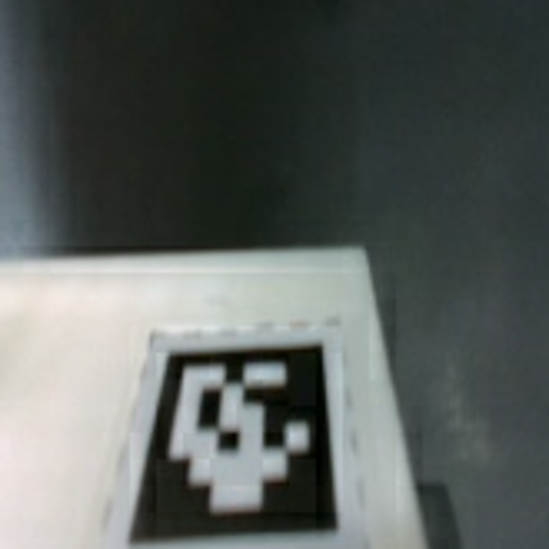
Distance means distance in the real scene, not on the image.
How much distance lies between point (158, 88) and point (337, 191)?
47 mm

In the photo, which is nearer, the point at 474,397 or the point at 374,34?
the point at 374,34

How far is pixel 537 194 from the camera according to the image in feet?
0.435

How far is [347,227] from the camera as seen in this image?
0.136m

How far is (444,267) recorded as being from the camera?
13.8cm

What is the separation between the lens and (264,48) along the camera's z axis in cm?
12.6

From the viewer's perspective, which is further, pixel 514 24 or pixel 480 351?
pixel 480 351

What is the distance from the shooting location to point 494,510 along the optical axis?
156mm

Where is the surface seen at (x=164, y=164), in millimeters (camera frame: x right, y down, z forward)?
(-28, -16, 134)

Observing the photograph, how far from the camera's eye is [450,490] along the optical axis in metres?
0.155

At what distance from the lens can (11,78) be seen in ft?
0.427

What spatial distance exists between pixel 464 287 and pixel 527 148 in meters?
0.025

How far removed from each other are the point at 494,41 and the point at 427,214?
0.028 m

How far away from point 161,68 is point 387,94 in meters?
0.056

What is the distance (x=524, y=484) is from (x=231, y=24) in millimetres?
111

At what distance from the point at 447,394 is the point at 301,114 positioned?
0.062m

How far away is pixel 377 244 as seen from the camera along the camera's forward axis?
13.7 cm

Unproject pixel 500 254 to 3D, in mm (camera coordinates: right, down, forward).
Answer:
(60, -3, 137)

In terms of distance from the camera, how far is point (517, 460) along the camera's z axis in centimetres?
15.2

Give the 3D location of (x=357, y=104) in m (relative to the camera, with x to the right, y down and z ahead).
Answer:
(0.021, -0.024, 0.129)
